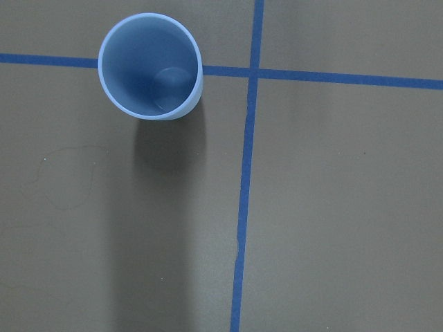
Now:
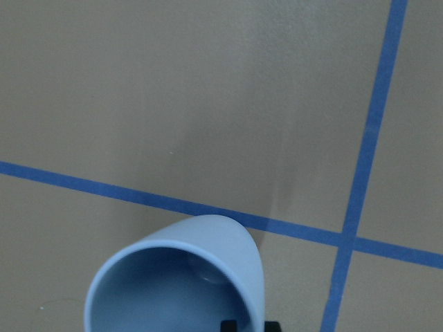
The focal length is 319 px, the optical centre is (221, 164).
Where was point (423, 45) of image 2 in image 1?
out of view
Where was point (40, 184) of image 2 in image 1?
[36, 64]
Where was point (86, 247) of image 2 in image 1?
[76, 106]
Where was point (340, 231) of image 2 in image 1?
[248, 66]
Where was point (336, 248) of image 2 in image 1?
[247, 78]
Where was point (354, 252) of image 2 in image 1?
[258, 79]
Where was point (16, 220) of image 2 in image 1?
[19, 94]
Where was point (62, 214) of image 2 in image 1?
[55, 84]
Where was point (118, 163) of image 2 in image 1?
[92, 40]
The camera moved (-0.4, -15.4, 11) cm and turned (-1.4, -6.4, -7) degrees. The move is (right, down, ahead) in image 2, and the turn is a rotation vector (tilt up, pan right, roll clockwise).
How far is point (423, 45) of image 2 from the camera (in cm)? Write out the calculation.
In image 1: out of view, so can't triangulate
Depth ≈ 20.6 cm
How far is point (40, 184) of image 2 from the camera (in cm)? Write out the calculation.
In image 1: (36, 64)
Lens distortion: small
Corrected for the turn = (36, 64) rotated by (1.4, 6.4, 7) degrees = (93, 42)
Shift in y = 42 − 184 = -142 px
Pixels from centre = 42 − 164 = -122 px
Depth = (focal length × move down − pixels from centre × move ahead) / shift = (319 × (-15.4) − (-122) × 11) / (-142) = (-4912.6 − (-1342)) / (-142) = -3570.6 / (-142) = 25.1 cm
